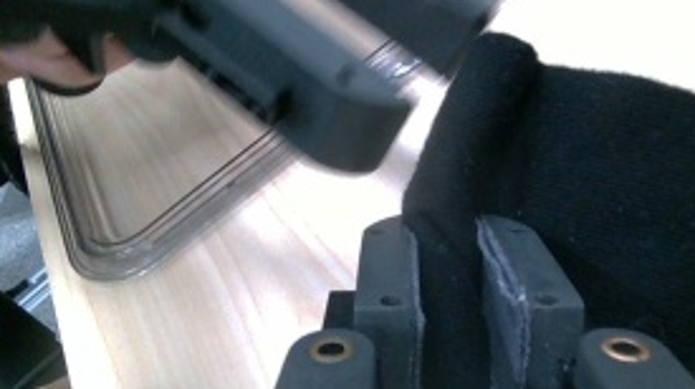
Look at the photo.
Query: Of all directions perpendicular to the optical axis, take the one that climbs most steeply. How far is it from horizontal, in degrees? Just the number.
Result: 44
